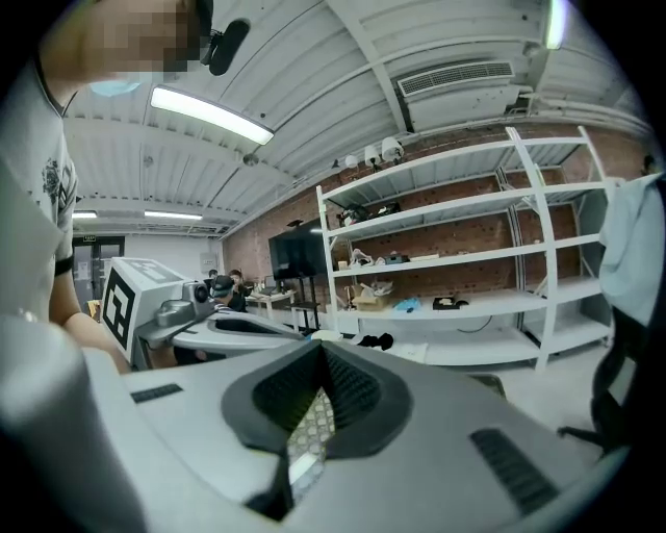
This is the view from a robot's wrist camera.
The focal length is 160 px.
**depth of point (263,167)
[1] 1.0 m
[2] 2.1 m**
2

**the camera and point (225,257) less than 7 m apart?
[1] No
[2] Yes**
2

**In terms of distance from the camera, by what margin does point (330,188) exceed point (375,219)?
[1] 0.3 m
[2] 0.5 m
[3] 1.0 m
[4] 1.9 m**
3

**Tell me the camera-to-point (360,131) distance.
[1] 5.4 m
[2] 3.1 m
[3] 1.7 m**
3

